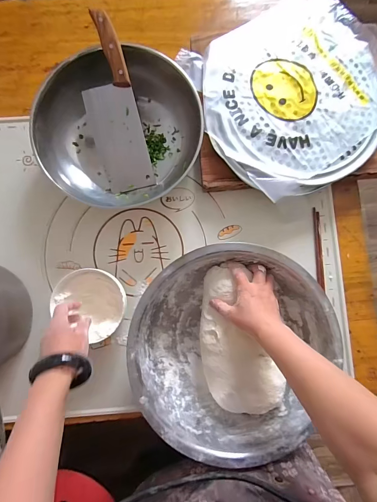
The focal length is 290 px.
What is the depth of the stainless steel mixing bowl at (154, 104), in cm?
56.2
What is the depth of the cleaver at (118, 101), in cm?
54.9
